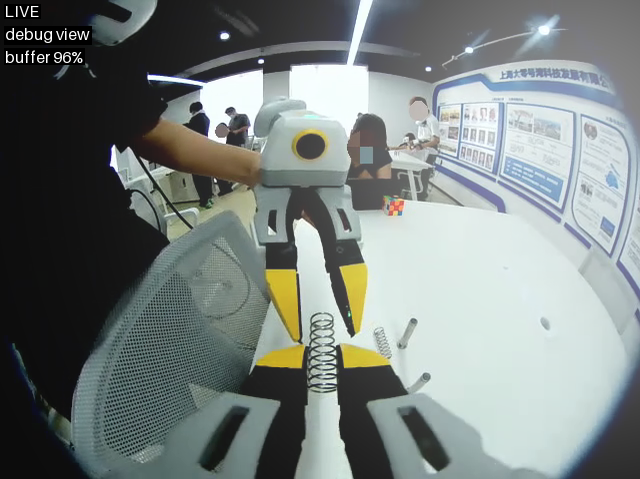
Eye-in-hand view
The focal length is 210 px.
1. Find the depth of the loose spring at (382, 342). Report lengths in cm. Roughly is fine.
28cm.
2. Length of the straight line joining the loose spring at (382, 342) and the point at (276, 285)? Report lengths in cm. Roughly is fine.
22cm.
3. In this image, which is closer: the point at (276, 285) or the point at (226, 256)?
The point at (276, 285).
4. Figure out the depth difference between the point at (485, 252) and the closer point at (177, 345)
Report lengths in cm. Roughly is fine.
29cm.
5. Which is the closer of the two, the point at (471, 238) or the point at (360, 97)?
The point at (471, 238).
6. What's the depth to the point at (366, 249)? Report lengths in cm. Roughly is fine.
50cm.
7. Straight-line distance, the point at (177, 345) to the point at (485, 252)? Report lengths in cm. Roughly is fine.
73cm.
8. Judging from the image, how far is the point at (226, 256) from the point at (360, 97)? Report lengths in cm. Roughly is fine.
477cm.
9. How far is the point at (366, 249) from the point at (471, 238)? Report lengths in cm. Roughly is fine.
38cm.
